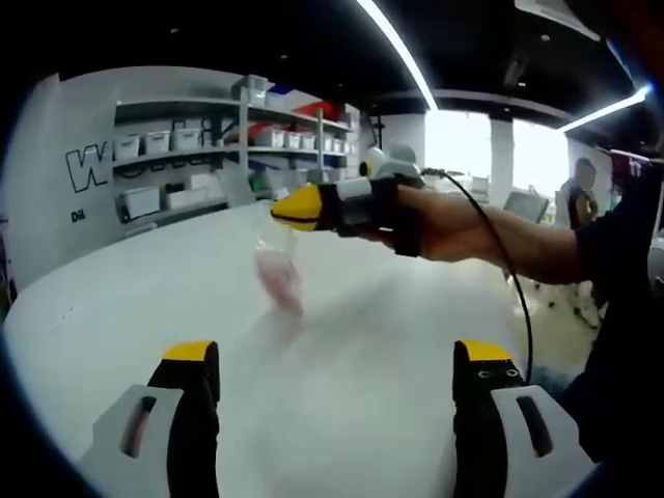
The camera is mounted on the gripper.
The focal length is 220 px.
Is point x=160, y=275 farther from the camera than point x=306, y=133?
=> No
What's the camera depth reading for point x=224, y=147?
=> 1.90 meters
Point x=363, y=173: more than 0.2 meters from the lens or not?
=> Yes
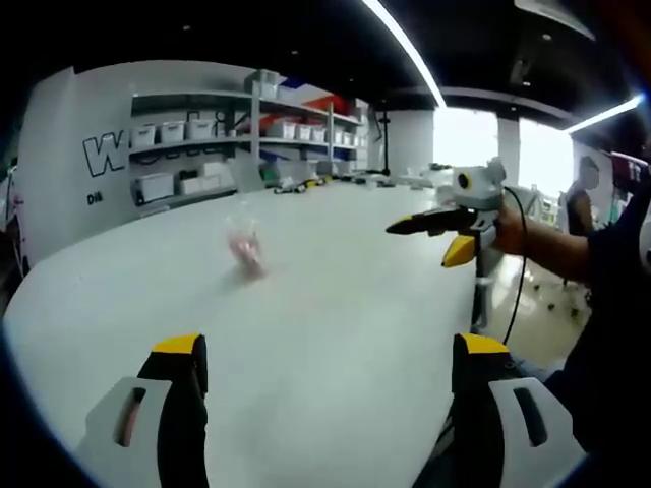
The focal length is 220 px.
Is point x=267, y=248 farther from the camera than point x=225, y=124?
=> No
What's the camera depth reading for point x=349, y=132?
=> 4.04 meters
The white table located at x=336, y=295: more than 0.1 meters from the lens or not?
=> Yes
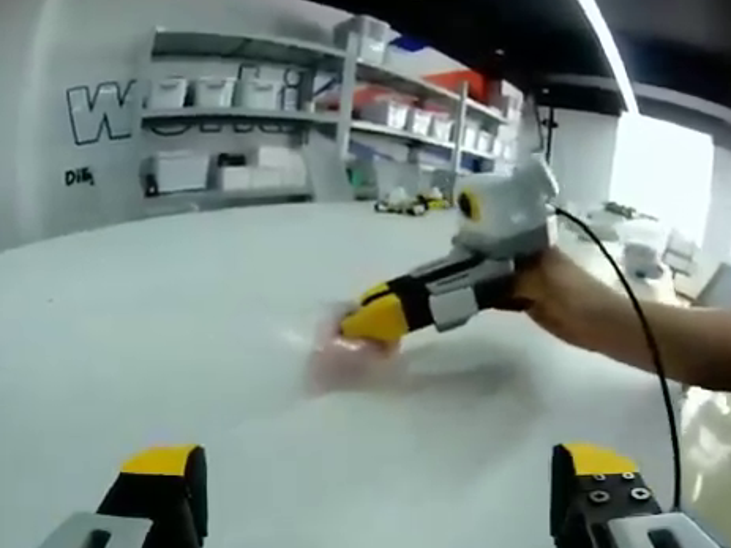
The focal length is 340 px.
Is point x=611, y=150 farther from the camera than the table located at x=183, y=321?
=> Yes
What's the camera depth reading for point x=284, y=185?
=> 2.35 meters
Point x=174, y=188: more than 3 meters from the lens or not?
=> No
